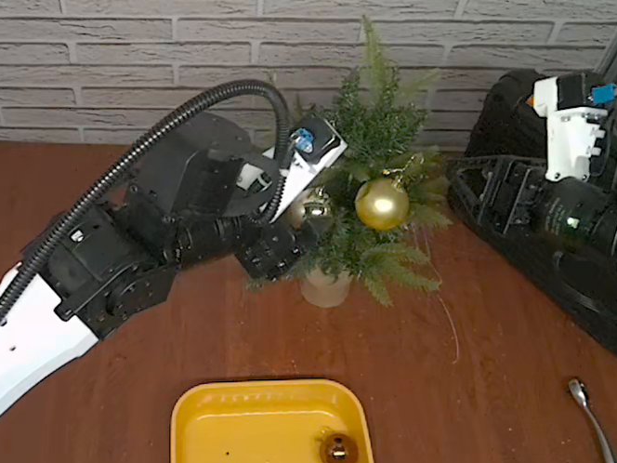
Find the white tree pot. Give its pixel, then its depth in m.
(320, 292), 1.003 m
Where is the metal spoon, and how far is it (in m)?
(579, 389), 0.921 m
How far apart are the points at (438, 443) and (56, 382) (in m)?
0.529
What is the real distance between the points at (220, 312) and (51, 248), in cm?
59.1
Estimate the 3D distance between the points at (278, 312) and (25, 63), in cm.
59.0
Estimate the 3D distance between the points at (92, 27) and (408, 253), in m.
0.615
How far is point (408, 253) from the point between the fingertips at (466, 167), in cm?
18.7
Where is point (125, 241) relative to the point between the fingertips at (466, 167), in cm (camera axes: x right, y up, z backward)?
-31.2, -6.5, 21.1
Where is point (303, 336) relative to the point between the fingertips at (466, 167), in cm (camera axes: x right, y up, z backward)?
-12.0, -22.5, -32.0
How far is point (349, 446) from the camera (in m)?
0.857
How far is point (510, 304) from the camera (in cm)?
102.7
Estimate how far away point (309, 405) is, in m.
0.918
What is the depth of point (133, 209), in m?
0.485
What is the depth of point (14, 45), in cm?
111.0
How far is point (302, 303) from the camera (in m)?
1.027
